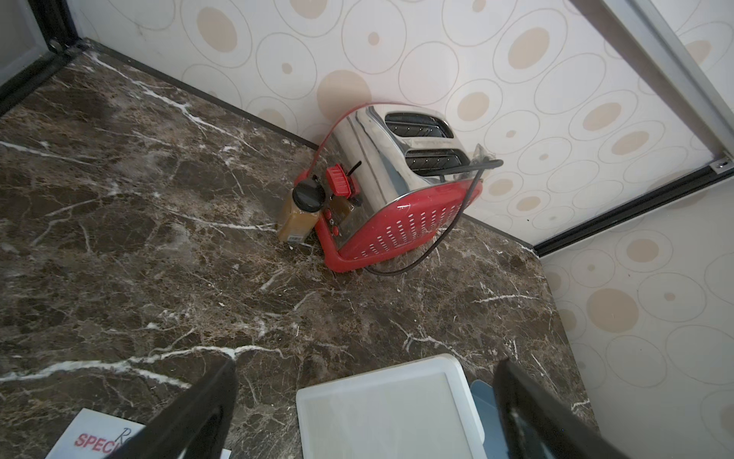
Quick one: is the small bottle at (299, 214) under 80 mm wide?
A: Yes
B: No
A: Yes
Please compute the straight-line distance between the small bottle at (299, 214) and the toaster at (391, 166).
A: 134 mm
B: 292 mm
A: 134 mm
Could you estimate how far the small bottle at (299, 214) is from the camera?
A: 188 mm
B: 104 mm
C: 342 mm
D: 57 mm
C: 342 mm
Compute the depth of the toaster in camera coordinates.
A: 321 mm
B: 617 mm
A: 321 mm
